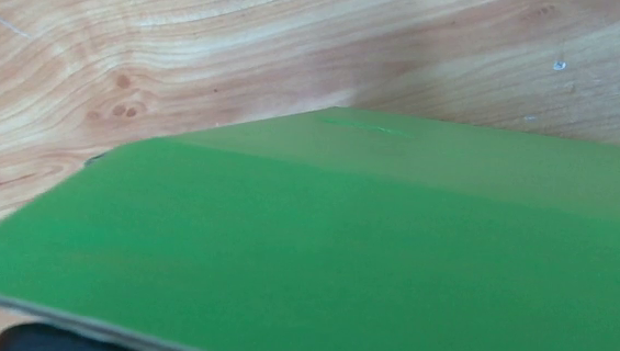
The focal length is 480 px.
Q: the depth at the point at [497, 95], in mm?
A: 137
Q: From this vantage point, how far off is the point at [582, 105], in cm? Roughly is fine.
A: 13
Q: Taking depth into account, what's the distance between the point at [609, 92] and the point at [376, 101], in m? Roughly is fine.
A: 0.07
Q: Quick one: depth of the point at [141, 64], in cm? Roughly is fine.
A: 17
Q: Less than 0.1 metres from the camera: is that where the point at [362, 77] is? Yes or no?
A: No
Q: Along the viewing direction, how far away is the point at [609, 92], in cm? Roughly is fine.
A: 13
